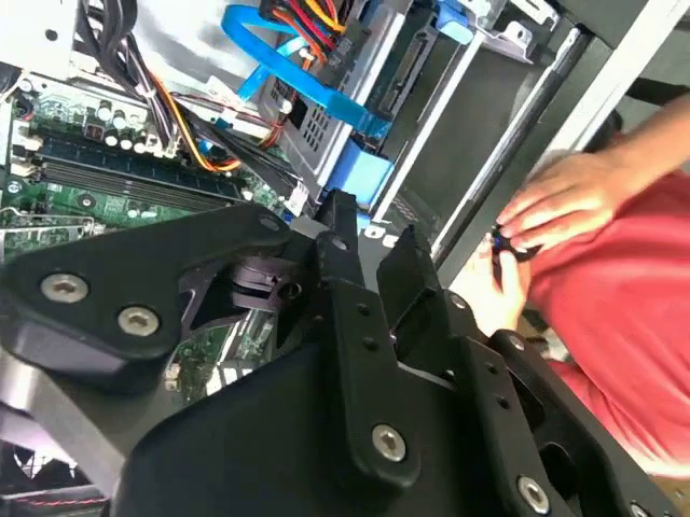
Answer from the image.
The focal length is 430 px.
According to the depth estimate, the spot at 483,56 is 27 centimeters from the camera.
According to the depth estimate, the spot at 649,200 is 72 centimeters from the camera.
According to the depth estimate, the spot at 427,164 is 30 centimeters from the camera.
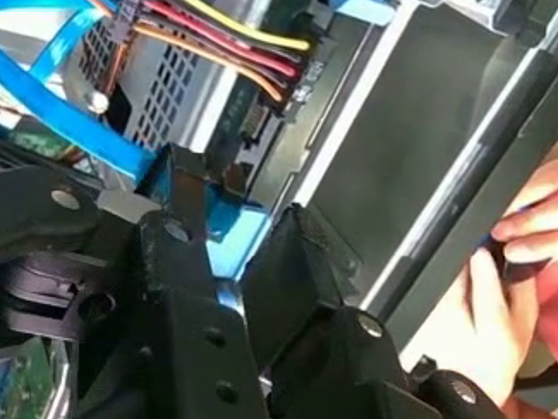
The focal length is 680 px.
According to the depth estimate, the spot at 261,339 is 13 centimeters from the camera.
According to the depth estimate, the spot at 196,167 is 15 centimeters from the camera.
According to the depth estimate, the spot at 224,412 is 8 centimeters from the camera.
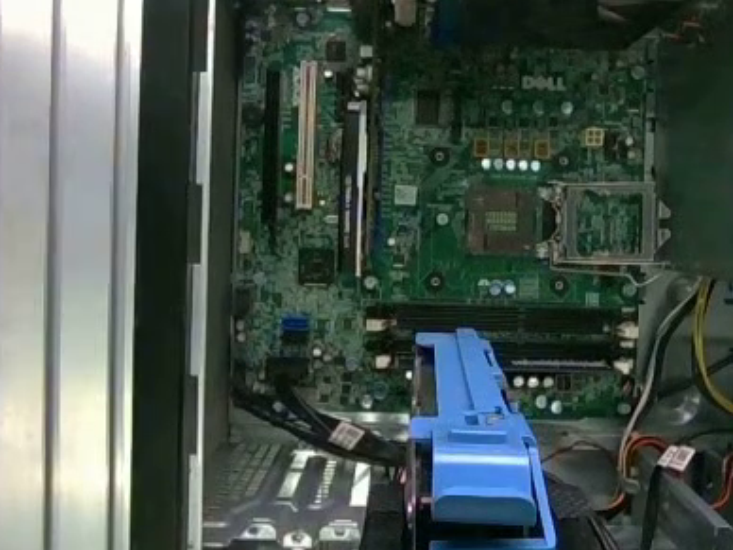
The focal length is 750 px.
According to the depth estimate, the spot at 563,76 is 44 centimeters from the camera.
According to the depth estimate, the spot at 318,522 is 34 centimeters from the camera.
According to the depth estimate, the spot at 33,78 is 47 centimeters from the camera.
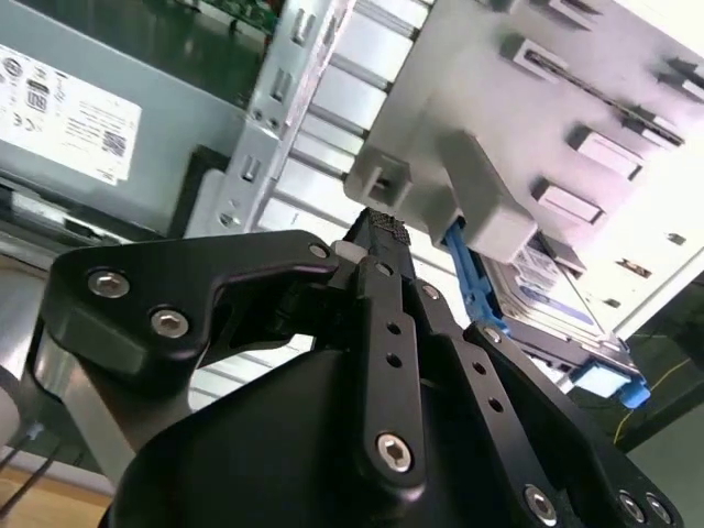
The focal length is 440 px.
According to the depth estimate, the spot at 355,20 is 30 centimeters from the camera.
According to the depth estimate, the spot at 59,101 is 19 centimeters from the camera.
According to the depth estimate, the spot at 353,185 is 36 centimeters from the camera.
